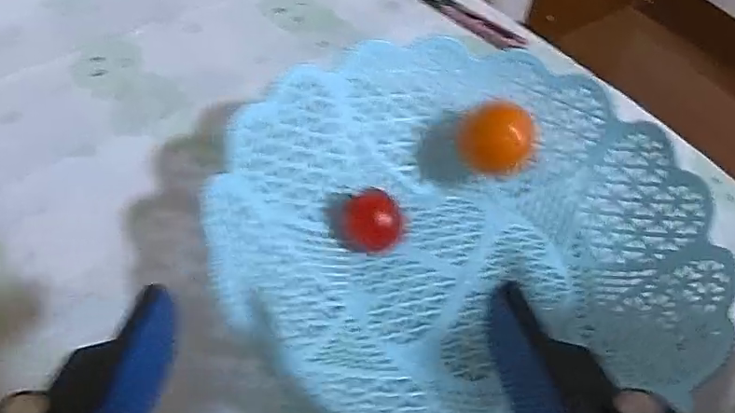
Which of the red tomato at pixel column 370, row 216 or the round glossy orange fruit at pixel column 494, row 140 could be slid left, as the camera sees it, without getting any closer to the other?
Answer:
the red tomato
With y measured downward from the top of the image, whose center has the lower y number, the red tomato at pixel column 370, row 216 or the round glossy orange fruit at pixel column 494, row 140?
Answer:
the round glossy orange fruit
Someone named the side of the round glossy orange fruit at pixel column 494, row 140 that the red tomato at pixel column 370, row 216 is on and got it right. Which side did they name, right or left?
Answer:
left
